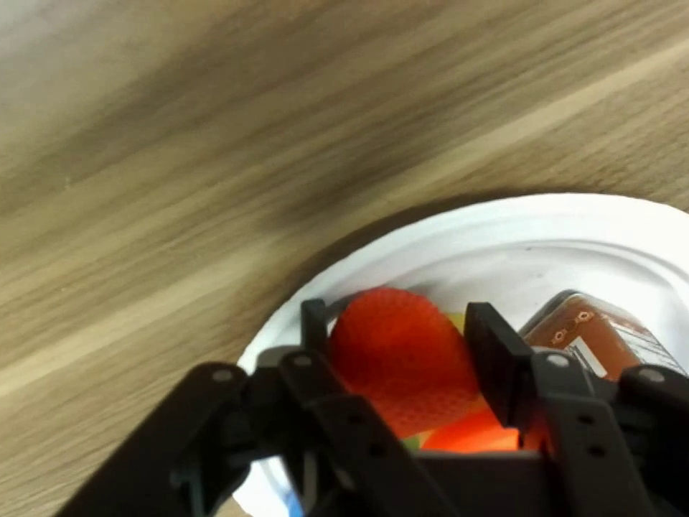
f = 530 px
From the viewpoint of this photo, the red ball at (404, 366) is 156 mm away.
The distance from the camera to the surface at (565, 174) comes out to 181 mm.
The estimated distance from the surface at (565, 174) to the red ball at (404, 366) is 85 mm.
In the comparison between the surface at (306, 237) and the surface at (99, 393), the closer to the camera is the surface at (306, 237).
Measured from the camera, the surface at (611, 301) is 205 mm away.
The distance from the camera to the surface at (408, 159) is 167 mm.
From the viewpoint of this photo, the surface at (361, 354) is 159 mm away.
